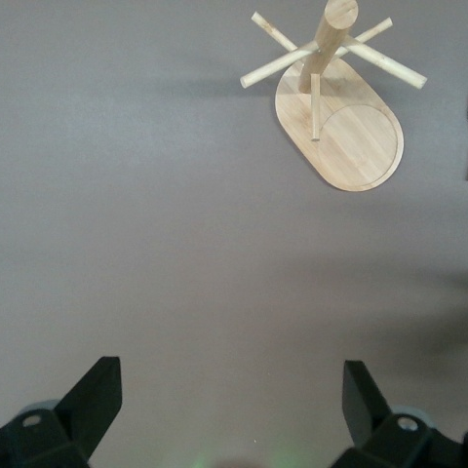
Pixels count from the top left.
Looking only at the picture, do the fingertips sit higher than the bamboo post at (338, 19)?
No.
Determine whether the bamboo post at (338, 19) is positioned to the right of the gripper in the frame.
yes
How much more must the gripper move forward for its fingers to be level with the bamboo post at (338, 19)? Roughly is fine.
Still 0.14 metres.
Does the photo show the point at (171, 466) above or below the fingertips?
In the photo, the point at (171, 466) is below the fingertips.
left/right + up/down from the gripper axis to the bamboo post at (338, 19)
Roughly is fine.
The gripper should go 0.07 metres to the right and 0.22 metres up.
